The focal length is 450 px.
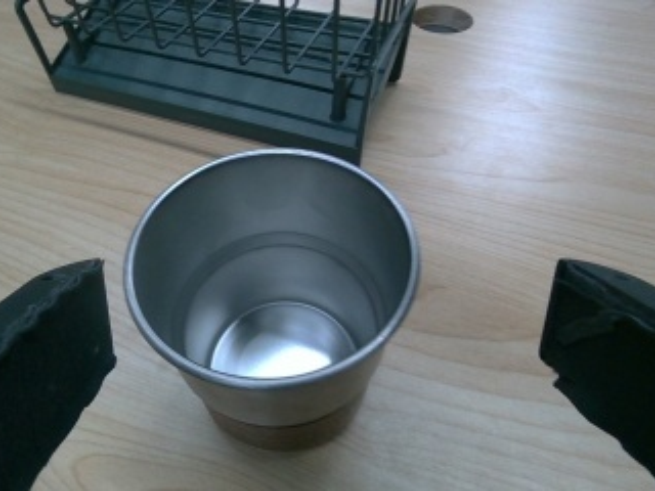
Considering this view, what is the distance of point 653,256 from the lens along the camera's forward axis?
22.7cm

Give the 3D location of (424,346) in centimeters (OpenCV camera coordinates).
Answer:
(4.1, 4.3, 19.4)

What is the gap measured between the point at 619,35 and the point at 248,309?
1.171 ft

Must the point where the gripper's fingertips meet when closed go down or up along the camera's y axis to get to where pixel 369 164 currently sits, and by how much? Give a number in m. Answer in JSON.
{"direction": "up", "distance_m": 0.054}

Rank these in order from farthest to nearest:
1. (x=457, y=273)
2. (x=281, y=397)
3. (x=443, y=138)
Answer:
(x=443, y=138) → (x=457, y=273) → (x=281, y=397)

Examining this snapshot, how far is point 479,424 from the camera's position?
17.5 cm

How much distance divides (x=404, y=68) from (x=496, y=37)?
0.286 feet

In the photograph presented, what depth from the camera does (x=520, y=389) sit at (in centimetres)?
18.4

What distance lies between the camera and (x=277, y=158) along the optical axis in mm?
143

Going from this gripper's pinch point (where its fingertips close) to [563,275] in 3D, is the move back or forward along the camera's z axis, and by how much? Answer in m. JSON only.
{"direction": "back", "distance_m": 0.030}

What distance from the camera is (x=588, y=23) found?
0.369 meters

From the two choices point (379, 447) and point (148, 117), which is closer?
point (379, 447)

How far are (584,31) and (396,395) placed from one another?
0.336 meters

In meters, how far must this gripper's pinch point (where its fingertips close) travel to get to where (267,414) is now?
0.040

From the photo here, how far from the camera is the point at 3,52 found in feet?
1.106

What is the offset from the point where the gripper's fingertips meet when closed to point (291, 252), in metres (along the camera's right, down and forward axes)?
(-0.013, -0.004, 0.059)

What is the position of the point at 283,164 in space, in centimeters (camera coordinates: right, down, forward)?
(-1.5, -2.6, 14.4)

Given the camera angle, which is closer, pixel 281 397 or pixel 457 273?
pixel 281 397

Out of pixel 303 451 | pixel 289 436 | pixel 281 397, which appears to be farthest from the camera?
pixel 303 451

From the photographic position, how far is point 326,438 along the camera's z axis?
0.161 metres

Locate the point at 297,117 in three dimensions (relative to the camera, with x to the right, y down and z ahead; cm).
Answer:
(-1.8, -7.5, 26.1)

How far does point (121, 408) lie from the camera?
0.561 ft

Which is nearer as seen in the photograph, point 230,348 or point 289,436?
point 289,436

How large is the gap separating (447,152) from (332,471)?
0.617 ft

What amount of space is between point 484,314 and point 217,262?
4.72 inches

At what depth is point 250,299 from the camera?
189 millimetres

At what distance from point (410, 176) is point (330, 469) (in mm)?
160
